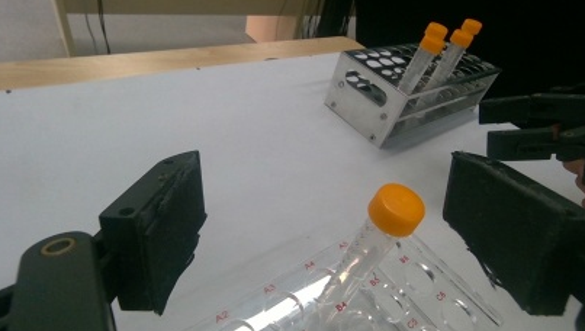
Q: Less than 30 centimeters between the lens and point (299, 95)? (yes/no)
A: No
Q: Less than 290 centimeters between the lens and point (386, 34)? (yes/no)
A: Yes
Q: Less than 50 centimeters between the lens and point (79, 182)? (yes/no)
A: Yes
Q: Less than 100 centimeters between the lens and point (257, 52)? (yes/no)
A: Yes
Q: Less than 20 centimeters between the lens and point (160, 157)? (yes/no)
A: No
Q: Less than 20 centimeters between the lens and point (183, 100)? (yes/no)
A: No
